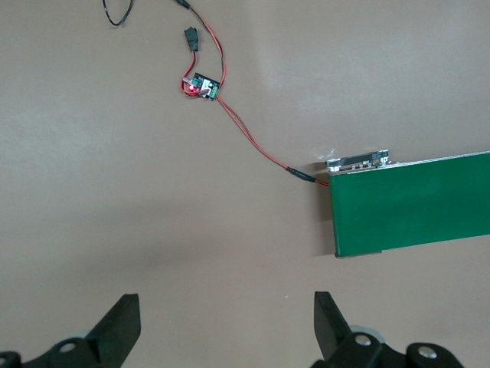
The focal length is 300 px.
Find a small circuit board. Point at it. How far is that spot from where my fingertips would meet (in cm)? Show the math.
Where the fingertips would meet: pixel (228, 299), depth ≈ 16.4 cm
Small circuit board: pixel (204, 84), depth ≈ 53.9 cm
Ahead = object depth - fingertip depth = 53.9 - 16.4 = 37.5 cm
Right of the fingertips ≈ -6.7 cm
Down from the fingertips ≈ -24.9 cm
Total distance = sqrt(ahead^2 + right^2 + down^2) = sqrt(37.5^2 + (-6.7)^2 + (-24.9)^2) = 45.5 cm
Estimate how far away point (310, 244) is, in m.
0.601
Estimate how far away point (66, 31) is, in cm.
52.8
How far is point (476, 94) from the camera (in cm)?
55.9
